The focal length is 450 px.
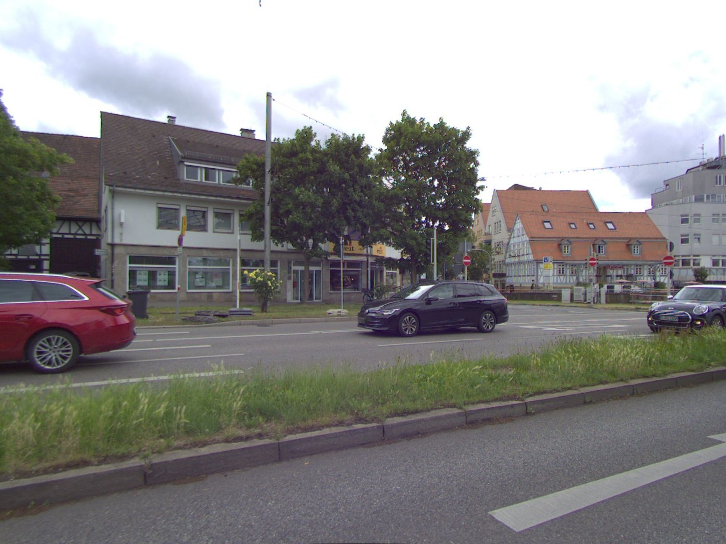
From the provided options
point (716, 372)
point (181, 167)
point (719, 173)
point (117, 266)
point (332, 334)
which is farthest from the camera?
point (719, 173)

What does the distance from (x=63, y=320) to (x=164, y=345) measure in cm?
147

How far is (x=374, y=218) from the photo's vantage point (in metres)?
30.6

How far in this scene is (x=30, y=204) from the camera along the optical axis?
20.7 meters

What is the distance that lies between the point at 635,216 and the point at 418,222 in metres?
50.2

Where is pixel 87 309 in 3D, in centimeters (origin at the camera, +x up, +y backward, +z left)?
(-56, -685, 422)

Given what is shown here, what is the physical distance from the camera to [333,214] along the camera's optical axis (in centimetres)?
2434

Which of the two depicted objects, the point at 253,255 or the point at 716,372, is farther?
the point at 253,255

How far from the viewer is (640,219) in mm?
61745

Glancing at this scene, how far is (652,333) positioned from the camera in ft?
26.4

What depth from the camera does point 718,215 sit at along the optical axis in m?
67.5

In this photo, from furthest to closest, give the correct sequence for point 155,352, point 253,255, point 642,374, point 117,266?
1. point 253,255
2. point 117,266
3. point 155,352
4. point 642,374

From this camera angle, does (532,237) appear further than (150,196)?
Yes

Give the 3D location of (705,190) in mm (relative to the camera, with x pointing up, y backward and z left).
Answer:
(11842, -67721, -51806)

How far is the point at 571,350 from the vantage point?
6837mm

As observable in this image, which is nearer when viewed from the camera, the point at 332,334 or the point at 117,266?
the point at 332,334

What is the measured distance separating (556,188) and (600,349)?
77669mm

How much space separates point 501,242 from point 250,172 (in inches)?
2188

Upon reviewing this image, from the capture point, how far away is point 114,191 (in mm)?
25564

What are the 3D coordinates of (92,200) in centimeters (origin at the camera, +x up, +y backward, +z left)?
(587, -3798, 2294)

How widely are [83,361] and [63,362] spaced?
29 centimetres

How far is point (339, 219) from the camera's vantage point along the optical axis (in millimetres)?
24293

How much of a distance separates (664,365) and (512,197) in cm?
7282
